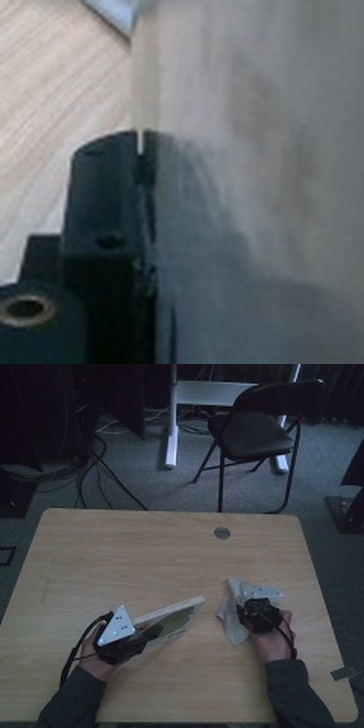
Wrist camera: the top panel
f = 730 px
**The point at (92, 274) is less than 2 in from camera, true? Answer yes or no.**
No

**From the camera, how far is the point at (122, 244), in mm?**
95 mm

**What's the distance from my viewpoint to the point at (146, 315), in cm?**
9.7 cm

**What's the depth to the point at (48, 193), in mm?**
239 mm

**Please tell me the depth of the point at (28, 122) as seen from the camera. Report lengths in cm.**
26.5 cm

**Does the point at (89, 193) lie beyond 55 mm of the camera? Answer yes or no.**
Yes

